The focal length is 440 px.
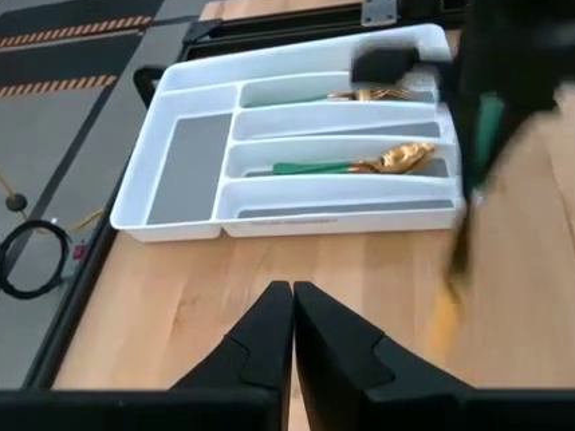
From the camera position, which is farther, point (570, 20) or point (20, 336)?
point (20, 336)

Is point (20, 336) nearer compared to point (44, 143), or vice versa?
point (20, 336)

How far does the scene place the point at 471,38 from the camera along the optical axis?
0.264 metres

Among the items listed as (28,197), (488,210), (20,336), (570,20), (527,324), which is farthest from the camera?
(28,197)

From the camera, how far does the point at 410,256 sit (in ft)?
1.445

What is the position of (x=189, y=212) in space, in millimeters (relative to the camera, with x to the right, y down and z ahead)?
(-120, -4, 525)

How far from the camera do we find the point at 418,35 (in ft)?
1.919

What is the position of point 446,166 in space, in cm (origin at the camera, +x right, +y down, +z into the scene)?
(17.0, -5.2, 48.1)

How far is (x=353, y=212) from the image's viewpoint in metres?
0.473

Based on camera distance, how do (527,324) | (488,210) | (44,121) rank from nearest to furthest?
(527,324)
(488,210)
(44,121)

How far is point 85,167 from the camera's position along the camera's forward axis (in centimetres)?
193.4

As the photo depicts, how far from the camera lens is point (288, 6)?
2.542 feet

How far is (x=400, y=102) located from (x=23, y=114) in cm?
244.4

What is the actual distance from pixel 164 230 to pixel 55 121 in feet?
6.916

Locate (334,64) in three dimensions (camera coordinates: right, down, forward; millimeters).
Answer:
(64, -209, 616)

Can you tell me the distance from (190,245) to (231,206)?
6.5cm

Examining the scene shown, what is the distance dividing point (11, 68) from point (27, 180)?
46.18 inches

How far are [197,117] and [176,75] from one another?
0.243ft

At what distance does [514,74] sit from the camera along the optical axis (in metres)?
0.243

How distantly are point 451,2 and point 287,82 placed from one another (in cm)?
27.7

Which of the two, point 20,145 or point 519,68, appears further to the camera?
point 20,145

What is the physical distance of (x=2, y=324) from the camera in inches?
59.74

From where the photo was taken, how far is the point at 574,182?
458mm
